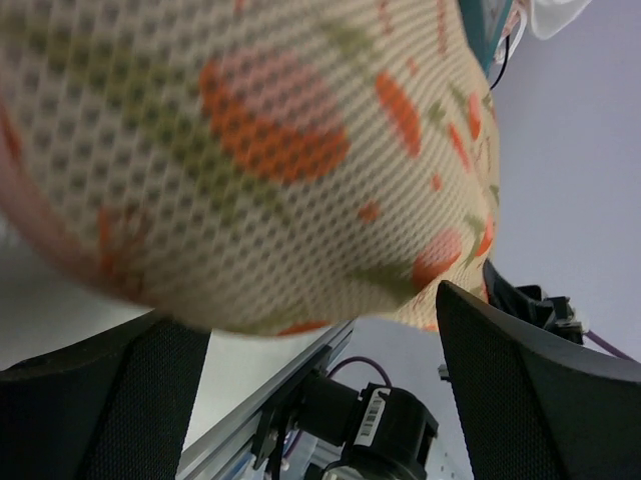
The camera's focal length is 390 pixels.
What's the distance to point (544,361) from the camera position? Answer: 75mm or so.
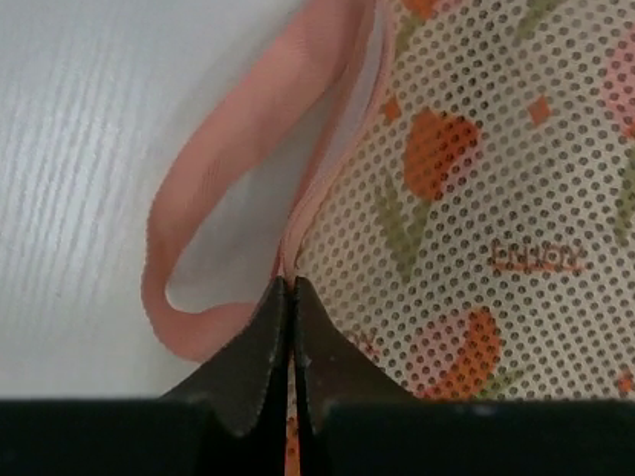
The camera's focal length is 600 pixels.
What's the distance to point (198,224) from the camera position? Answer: 170mm or so.
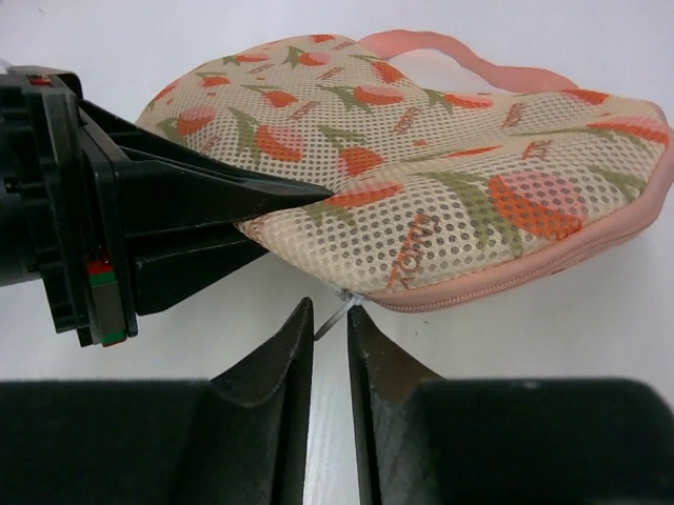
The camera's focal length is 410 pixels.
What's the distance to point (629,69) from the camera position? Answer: 288mm or so.
